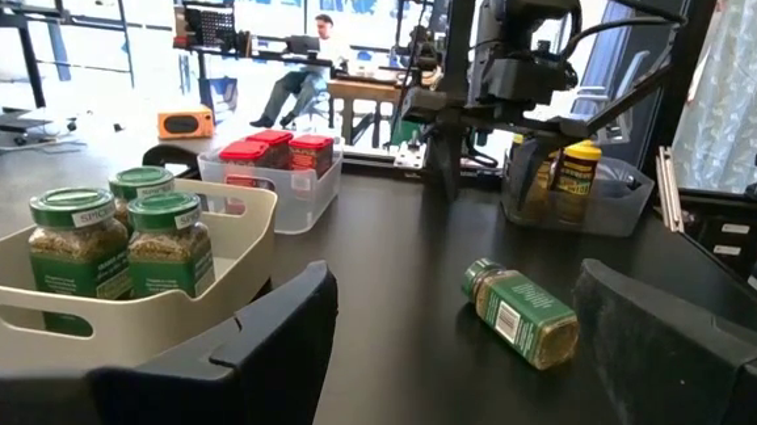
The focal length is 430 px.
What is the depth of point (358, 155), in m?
0.770
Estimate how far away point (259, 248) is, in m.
0.368
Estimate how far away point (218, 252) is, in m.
0.437
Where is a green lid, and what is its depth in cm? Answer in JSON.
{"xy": [68, 206], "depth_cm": 28.2}
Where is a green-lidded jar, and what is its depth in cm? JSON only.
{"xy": [524, 312], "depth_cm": 33.9}
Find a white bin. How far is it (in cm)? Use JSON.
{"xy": [139, 325], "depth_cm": 26.2}
